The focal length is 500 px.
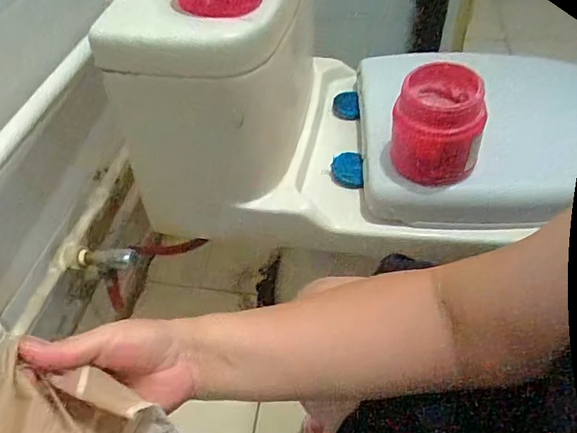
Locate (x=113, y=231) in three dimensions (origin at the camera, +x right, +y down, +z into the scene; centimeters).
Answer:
(-30.4, 2.6, 87.0)

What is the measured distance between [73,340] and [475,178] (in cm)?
46.1

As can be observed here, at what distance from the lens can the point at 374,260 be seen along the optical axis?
0.636m

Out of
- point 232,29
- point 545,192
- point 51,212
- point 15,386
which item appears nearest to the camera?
point 15,386

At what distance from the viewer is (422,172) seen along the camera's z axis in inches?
22.49

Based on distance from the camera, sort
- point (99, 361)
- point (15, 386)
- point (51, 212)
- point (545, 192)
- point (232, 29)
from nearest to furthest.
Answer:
point (15, 386) → point (99, 361) → point (232, 29) → point (545, 192) → point (51, 212)

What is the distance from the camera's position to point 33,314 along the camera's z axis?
700 millimetres

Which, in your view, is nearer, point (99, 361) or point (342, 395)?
point (99, 361)

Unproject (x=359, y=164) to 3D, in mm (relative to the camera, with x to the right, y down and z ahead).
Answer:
(96, -70, 678)

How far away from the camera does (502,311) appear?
1.191 feet

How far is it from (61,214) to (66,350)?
610 millimetres

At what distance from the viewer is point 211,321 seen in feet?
1.261

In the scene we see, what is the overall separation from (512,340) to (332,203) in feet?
1.074

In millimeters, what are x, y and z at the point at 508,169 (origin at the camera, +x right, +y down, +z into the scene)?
(255, -54, 584)

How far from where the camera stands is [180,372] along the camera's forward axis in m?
0.364

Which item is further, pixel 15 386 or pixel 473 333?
pixel 473 333

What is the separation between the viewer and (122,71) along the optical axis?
1.662 ft

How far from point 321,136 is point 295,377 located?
1.573 feet

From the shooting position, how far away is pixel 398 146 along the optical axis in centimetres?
57.2

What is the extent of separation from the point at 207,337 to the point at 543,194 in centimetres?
43.2

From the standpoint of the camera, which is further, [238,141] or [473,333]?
[238,141]

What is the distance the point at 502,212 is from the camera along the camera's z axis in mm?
595

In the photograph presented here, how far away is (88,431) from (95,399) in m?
0.036
